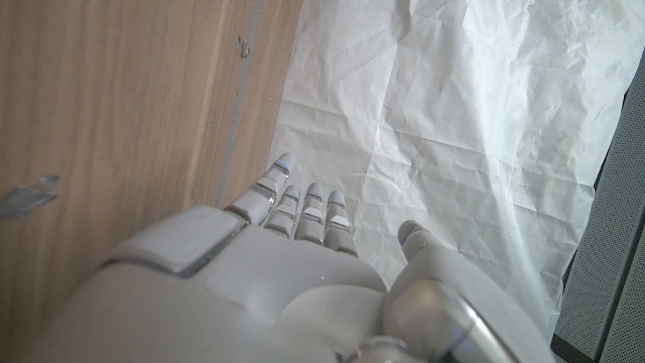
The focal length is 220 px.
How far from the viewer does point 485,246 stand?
597mm

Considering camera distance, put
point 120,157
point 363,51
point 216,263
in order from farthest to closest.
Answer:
point 363,51
point 120,157
point 216,263

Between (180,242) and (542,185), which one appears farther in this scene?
(542,185)

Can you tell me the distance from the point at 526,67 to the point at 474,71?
6.97 inches

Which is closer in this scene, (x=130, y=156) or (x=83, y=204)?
(x=83, y=204)

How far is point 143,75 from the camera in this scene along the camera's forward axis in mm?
144

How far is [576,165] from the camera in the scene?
563 millimetres

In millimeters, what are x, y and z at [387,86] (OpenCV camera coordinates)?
(148, -232, 544)

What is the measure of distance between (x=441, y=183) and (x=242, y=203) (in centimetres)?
57.1

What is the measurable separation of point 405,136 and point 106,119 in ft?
1.79

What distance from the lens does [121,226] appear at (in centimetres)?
15.4

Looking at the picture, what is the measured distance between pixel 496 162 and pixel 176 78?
653 mm

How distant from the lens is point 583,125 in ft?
1.82

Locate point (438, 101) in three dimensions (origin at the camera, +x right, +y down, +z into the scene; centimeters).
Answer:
(26.8, -19.4, 53.5)

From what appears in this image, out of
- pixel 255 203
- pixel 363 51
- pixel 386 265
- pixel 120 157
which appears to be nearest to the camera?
pixel 255 203

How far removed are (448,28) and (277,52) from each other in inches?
15.45

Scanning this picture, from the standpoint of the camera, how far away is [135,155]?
0.499 feet

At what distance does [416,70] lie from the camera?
534 millimetres

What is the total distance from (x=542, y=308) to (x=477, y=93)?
59.2 cm

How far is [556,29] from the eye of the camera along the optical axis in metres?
0.55

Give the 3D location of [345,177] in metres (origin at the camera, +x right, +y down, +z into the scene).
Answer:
(0.048, -0.027, 0.573)

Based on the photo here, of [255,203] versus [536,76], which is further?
[536,76]

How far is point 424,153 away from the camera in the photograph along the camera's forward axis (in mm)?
560
